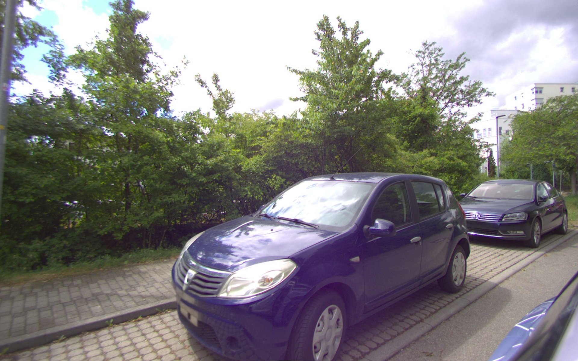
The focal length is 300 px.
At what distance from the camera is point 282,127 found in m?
7.94

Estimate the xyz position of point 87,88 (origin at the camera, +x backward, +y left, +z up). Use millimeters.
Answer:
(-5509, 3645, 1575)

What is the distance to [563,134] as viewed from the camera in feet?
43.9

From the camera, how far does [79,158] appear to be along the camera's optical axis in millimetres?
6111

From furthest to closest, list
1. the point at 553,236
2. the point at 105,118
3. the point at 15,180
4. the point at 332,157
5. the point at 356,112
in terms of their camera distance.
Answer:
the point at 332,157 > the point at 356,112 > the point at 553,236 > the point at 105,118 > the point at 15,180

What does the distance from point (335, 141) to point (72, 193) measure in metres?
6.97

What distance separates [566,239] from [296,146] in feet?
23.8

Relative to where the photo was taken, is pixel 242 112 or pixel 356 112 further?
pixel 242 112

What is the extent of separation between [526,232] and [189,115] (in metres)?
8.12

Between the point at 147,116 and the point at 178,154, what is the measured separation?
1332 mm

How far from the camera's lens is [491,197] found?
7.28m

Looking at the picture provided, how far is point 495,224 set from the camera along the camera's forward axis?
6.39 m

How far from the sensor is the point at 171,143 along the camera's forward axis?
8.27 meters

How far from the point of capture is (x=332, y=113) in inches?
343

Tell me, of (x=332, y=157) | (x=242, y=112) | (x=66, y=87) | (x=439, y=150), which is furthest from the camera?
(x=439, y=150)

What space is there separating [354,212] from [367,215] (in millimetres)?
292

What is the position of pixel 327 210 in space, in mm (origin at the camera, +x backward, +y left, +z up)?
(-4250, -603, -452)

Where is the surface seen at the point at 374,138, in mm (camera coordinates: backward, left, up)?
(-10169, -3038, 1272)

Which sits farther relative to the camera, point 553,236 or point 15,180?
point 553,236

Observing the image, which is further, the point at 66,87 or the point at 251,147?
the point at 251,147

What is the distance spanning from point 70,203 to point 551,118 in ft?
65.6

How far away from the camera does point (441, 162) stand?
1530 cm

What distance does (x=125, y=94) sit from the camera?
6.22m
